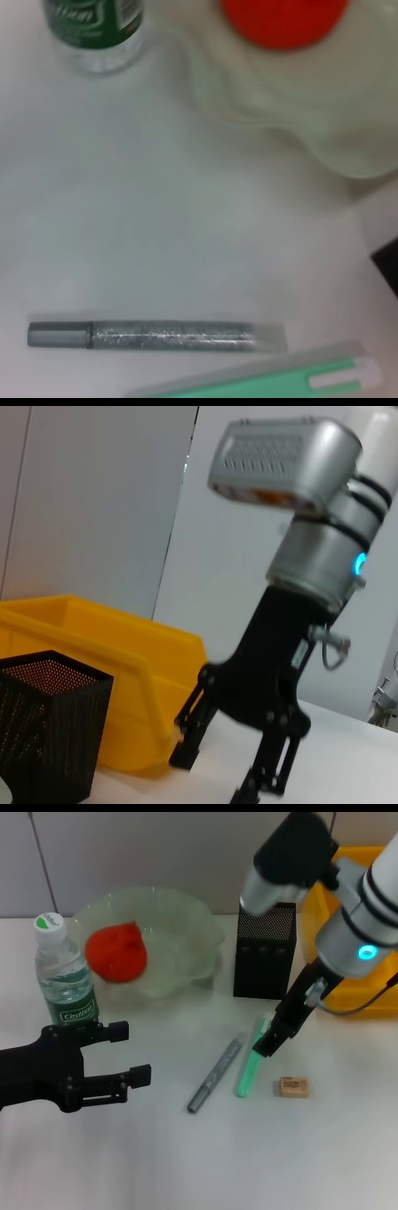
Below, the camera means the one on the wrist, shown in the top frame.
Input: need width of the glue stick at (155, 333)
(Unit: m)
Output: I'd put it at 0.015 m.
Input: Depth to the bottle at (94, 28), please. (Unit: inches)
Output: That's 11.0 in.
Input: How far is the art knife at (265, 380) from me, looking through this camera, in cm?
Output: That's 24.9 cm.
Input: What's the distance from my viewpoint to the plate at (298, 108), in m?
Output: 0.309 m or so.
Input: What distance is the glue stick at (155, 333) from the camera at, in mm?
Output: The glue stick at (155, 333) sits about 255 mm away.
